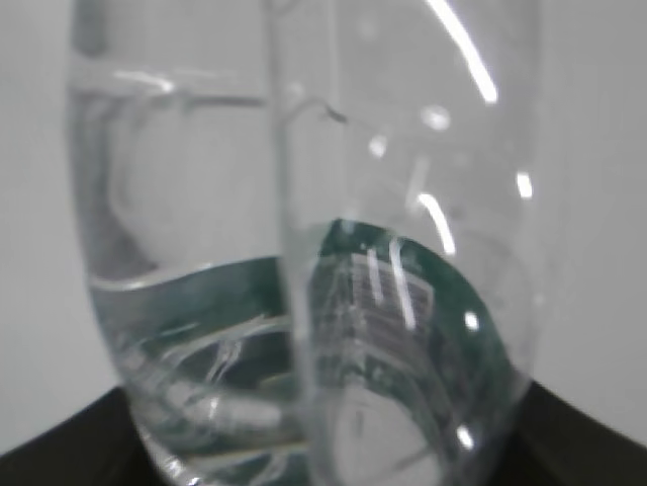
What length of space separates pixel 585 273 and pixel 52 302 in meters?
0.32

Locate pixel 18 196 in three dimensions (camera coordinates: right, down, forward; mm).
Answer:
(-167, -15, 271)

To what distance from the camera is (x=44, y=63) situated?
0.30 m

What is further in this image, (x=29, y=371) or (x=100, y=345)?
(x=100, y=345)

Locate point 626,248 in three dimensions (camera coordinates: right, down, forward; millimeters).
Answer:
(177, 14, 295)

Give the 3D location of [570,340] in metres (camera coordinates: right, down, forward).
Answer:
(0.152, 0.072, 0.310)

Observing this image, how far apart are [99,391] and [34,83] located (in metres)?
0.20

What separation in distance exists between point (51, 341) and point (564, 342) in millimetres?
311

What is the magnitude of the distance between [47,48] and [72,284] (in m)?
0.14

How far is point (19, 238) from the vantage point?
27.1 cm

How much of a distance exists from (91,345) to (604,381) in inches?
12.80

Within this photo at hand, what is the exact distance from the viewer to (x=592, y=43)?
309 mm

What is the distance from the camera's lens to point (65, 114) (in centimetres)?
31.8

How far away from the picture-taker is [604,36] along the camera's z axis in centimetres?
30.6

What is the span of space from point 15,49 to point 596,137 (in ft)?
1.12

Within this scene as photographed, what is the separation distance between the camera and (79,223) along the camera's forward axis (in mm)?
320

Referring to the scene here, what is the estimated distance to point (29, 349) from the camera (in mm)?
275

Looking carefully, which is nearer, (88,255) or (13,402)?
(13,402)

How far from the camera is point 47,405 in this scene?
28.6cm

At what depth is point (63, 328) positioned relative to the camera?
1.001 ft
